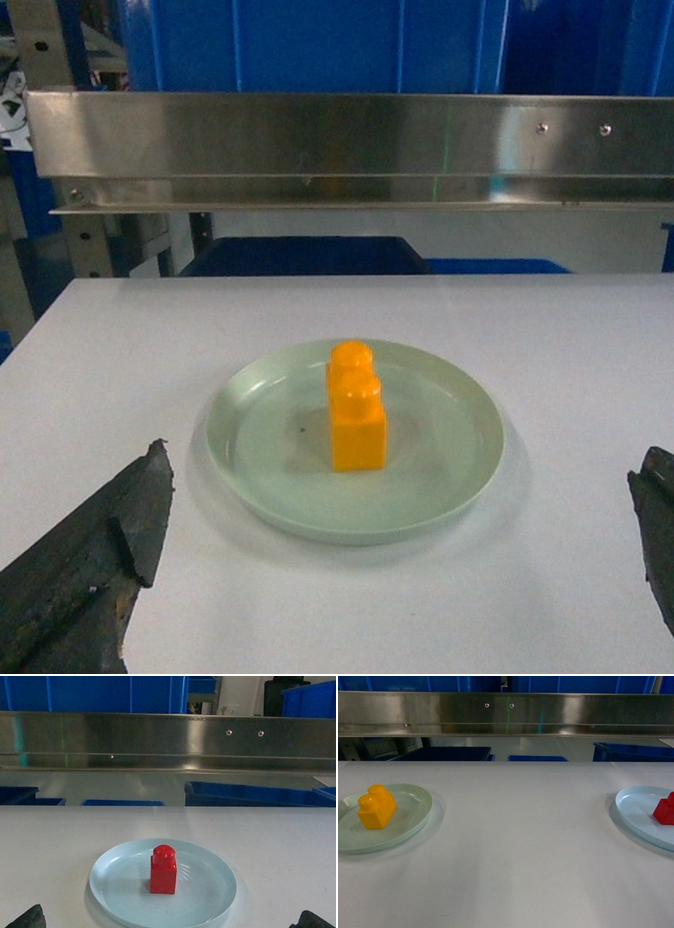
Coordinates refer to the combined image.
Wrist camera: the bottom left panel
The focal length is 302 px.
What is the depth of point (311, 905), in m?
0.364
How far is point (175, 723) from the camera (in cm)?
49.7
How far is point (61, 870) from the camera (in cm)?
41.3
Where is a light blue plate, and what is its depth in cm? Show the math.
Location: (123, 895)
Edge pixels: (89, 887), (236, 887)
Span in the image = 236 - 89 = 147 px
True span ~ 17.6 cm
Depth = focal length * true span / span in the image = 302 * 17.6 / 147 = 36.2 cm
